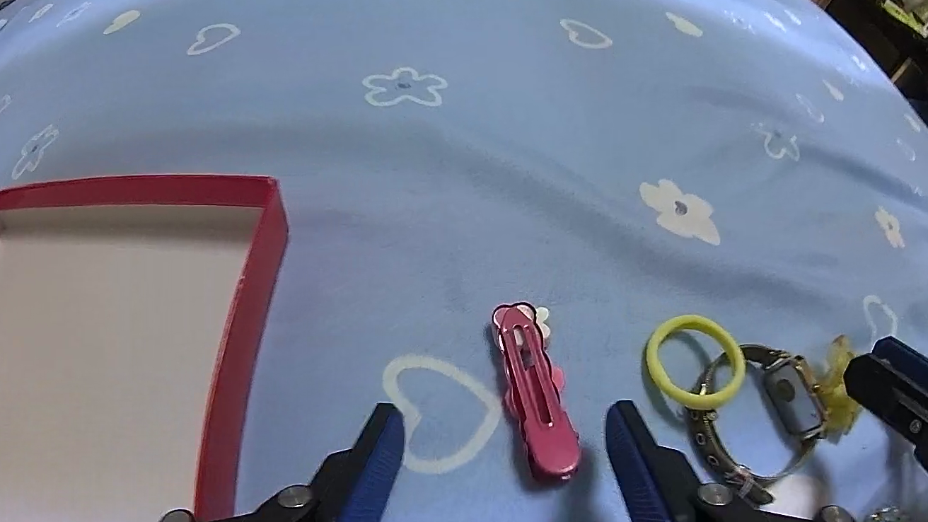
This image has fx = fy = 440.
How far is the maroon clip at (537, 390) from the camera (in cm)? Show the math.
Physical size ≈ 1.7 cm
Opposite edges: (504, 400), (560, 385)
Size in pixels = √((560 − 504)² + (400 − 385)²) = 58 px
Depth = focal length × physical size / size in pixels = 440 × 1.7 / 58 = 12.9 cm
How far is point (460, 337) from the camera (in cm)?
13.2
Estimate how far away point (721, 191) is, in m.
0.191
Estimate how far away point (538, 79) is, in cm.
20.0
